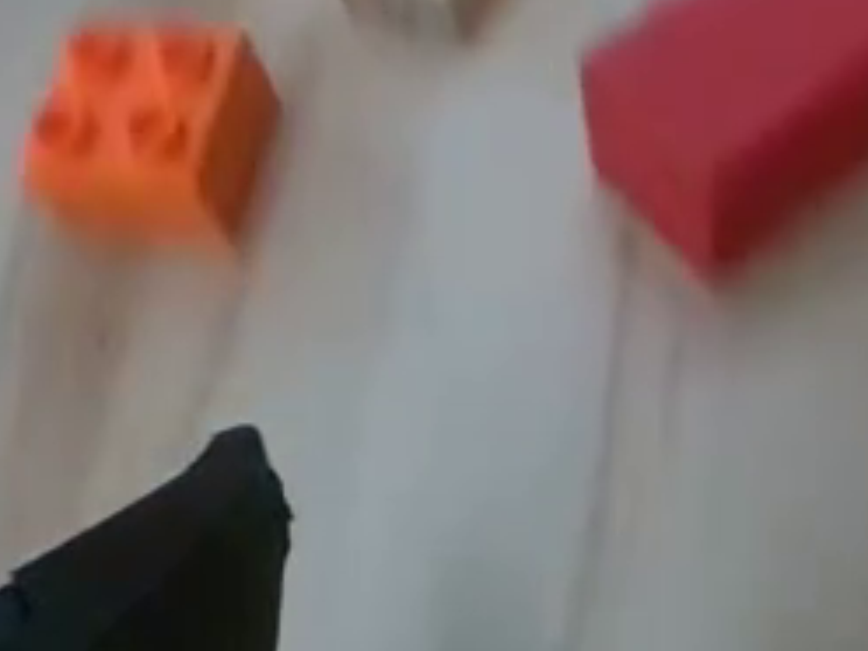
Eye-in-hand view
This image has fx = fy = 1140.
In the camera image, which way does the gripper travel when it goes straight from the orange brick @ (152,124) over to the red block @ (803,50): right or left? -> Right
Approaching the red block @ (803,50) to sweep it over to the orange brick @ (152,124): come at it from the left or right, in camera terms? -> Right
